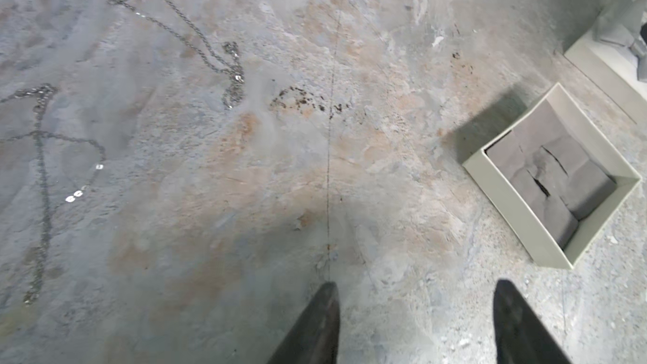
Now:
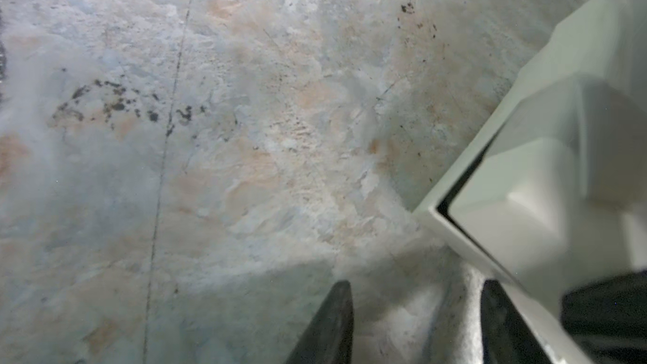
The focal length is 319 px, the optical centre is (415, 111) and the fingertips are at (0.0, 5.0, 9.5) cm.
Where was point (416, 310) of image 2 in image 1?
[465, 220]
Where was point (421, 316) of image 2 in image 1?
[467, 223]
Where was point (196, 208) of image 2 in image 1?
[348, 158]
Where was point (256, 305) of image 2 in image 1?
[382, 210]
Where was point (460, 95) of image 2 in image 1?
[486, 107]
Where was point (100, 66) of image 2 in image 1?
[292, 79]
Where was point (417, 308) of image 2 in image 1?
[465, 219]
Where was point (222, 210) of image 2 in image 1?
[361, 160]
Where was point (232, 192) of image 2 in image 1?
[366, 151]
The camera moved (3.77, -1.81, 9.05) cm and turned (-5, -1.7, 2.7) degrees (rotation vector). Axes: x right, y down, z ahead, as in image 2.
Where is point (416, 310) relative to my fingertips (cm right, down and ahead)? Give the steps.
In image 1: (465, 220)
Lens distortion: small
Without the rotation = (465, 220) rotated by (5, 1.7, -2.7) degrees = (478, 188)
Disparity in y = 188 - 310 = -122 px
Pixels from centre = 188 - 111 = 77 px
Depth = (focal length · move down - pixels from centre · move ahead) / disparity = (319 · (-1.81) - 77 · 9.05) / (-122) = (-577.39 - 696.85) / (-122) = -1274.24 / (-122) = 10.4 cm
Right of the camera ≈ 0.0 cm
Down from the camera ≈ 6.1 cm
Offset = (right, down, depth) - fingertips = (0.0, 6.1, 10.4) - (0.0, 5.0, 9.5) = (0.0, 1.1, 0.9) cm
Between the fingers? maybe
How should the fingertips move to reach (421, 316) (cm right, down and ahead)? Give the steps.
In image 1: (467, 223)
Lens distortion: small
Without the rotation = (467, 223) rotated by (5, 1.7, -2.7) degrees = (480, 190)
Disparity in y = 190 - 316 = -126 px
Pixels from centre = 190 - 111 = 79 px
Depth = (focal length · move down - pixels from centre · move ahead) / disparity = (319 · (-1.81) - 79 · 9.05) / (-126) = (-577.39 - 714.95) / (-126) = -1292.34 / (-126) = 10.3 cm
Right of the camera ≈ 0.2 cm
Down from the camera ≈ 6.2 cm
Offset = (right, down, depth) - fingertips = (0.2, 6.2, 10.3) - (0.0, 5.0, 9.5) = (0.2, 1.2, 0.8) cm
Between the fingers? maybe
